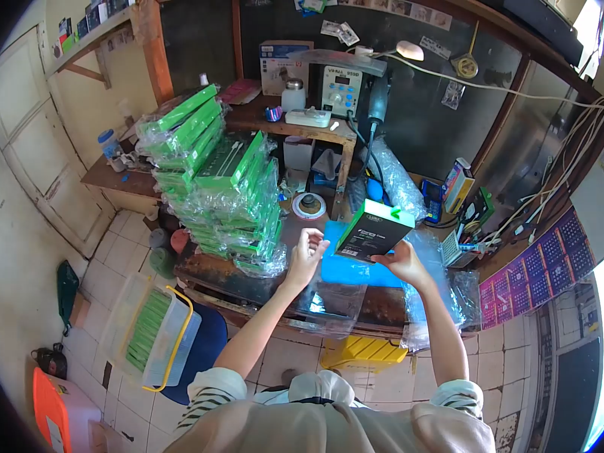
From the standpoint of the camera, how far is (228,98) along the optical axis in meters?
0.536

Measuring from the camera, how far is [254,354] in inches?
14.55

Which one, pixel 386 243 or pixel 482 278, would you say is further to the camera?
pixel 482 278

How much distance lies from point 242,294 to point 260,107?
476 mm

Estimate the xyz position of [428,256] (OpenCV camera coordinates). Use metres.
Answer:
(0.382, 0.093, 0.624)

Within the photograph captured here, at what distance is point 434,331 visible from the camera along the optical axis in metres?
0.327

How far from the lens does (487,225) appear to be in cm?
76.1

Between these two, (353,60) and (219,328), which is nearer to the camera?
(353,60)

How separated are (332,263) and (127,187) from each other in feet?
2.969

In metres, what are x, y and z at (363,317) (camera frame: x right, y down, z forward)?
(0.150, 0.230, 0.534)

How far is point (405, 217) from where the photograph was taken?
0.345 m

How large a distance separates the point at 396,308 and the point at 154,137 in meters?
0.665

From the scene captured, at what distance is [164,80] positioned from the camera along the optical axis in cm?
35.7

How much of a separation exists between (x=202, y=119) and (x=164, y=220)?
3.847ft

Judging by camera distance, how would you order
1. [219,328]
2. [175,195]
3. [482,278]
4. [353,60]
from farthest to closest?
[219,328] → [482,278] → [175,195] → [353,60]

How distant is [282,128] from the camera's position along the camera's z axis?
48.2 cm

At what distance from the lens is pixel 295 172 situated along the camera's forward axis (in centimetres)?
80.2

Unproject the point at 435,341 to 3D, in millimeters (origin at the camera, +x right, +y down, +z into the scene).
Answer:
(232, 207, 323)

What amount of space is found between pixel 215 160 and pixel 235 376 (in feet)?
1.310

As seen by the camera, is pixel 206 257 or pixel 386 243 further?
pixel 206 257

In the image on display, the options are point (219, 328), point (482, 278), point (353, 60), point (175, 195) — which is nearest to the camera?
point (353, 60)

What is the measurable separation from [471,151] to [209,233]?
0.875 meters

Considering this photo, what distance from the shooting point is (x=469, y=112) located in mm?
554
